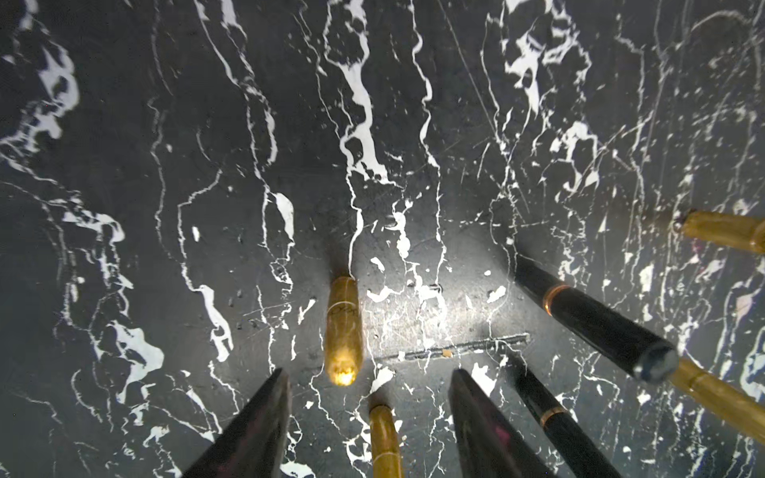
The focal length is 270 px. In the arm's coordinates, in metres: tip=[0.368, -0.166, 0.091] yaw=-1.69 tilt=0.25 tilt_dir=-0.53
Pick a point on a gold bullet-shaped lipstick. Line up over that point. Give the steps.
Gold bullet-shaped lipstick: at (383, 438)
Spot straight below the gripper: (368, 339)
Gap right in the image: about 0.011 m
Gap up in the image: about -0.093 m
Image right, in the arm's axes = (cos(yaw), sin(yaw)) = (cos(-1.69), sin(-1.69)) = (-0.119, -0.993)
Image up, in the arm's axes = (-sin(yaw), cos(yaw)) = (0.993, -0.119)
Move = gap right * image right + gap up * image up = 0.011 * (-0.119, -0.993) + (-0.093) * (0.993, -0.119) = (-0.094, 0.000) m
New position = tip + move = (0.368, -0.166) + (-0.094, 0.000) = (0.274, -0.166) m
Length of the move = sqrt((-0.094)^2 + 0.000^2) = 0.094 m
Already lined up (within 0.02 m)? 0.094 >= 0.02, so no
